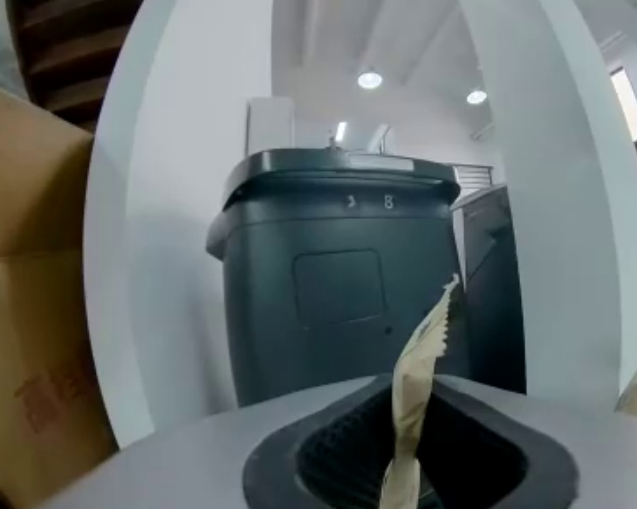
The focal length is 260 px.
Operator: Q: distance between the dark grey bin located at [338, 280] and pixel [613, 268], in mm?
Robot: About 480 mm.
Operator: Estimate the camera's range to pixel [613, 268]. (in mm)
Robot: Estimated at 250 mm.
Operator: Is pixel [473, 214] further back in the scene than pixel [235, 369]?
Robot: yes
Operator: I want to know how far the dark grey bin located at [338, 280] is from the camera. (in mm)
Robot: The camera is 473 mm from the dark grey bin located at [338, 280].
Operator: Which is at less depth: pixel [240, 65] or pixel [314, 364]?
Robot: Pixel [314, 364] is in front.
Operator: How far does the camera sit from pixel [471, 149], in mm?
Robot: Somewhere near 5672 mm.
